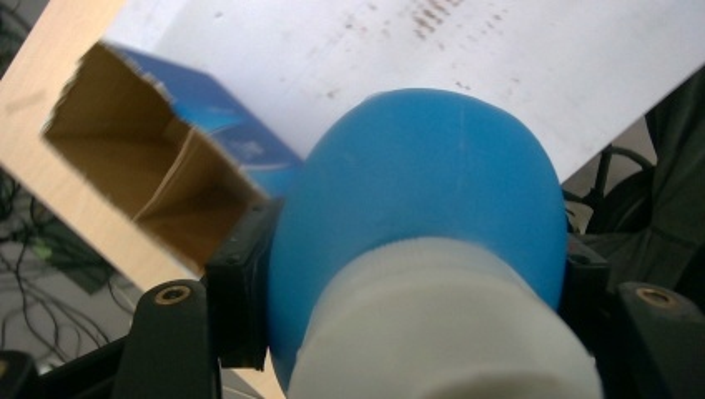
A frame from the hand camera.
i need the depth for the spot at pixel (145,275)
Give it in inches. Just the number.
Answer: 20.3
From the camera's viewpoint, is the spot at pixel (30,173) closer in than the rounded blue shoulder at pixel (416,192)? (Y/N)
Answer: N.
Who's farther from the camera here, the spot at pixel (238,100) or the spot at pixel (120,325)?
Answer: spot at pixel (120,325)
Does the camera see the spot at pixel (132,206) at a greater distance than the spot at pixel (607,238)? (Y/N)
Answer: N.
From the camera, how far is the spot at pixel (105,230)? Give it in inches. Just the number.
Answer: 19.9
